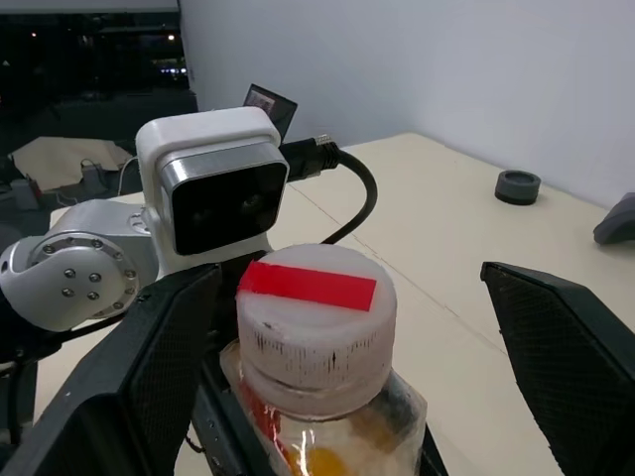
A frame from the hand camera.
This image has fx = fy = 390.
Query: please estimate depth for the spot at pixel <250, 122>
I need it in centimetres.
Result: 12.9cm.
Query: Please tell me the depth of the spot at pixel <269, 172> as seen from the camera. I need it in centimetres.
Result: 12.7cm.
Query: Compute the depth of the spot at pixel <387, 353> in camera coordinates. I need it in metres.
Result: 0.089m.
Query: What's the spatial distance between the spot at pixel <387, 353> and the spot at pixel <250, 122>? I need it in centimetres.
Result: 8.5cm.
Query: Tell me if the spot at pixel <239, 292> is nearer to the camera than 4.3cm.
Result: No.
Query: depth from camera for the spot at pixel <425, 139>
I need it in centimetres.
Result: 84.1cm.
